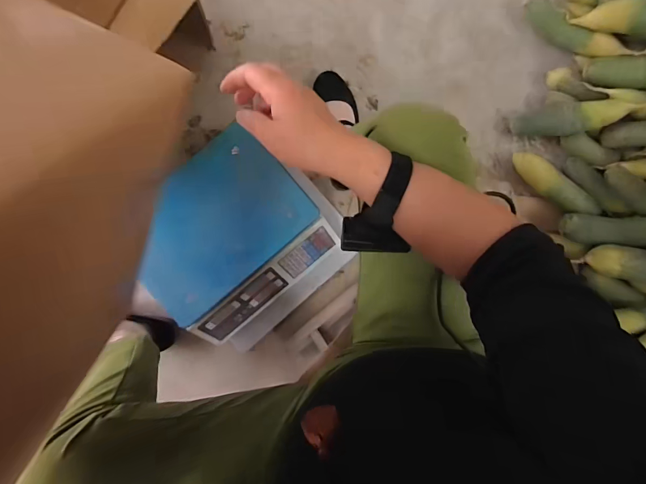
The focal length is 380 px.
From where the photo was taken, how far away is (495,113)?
2.805 ft

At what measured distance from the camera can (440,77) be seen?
0.821 meters

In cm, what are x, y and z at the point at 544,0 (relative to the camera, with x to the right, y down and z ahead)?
(45.7, -49.9, 78.4)

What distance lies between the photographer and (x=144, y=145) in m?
0.332

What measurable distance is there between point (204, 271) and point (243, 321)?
14.8cm

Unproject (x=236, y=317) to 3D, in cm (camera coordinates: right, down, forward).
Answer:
(-17.6, 15.5, 77.8)

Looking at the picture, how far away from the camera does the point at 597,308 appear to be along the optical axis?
0.919 ft

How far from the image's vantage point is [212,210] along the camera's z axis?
0.711 metres

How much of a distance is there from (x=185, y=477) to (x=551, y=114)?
0.908 metres

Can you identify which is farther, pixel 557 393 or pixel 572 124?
pixel 572 124

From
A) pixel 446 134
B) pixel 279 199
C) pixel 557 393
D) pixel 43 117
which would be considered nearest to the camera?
pixel 43 117

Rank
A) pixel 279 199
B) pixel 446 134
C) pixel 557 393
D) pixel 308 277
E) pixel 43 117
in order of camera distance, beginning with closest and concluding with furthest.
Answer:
pixel 43 117 → pixel 557 393 → pixel 446 134 → pixel 279 199 → pixel 308 277

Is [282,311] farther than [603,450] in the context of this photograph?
Yes

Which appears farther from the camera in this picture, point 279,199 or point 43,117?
point 279,199

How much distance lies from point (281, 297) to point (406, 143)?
1.748ft

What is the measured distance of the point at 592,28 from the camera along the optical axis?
76.9cm

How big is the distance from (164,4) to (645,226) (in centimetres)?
96.7

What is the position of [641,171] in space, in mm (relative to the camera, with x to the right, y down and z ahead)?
(670, -148, 800)

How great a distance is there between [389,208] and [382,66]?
60.0 cm

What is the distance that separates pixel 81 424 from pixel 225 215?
0.395 metres

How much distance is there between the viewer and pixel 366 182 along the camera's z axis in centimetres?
33.6

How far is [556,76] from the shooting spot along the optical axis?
0.827 metres

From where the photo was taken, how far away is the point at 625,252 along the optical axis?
2.529 ft
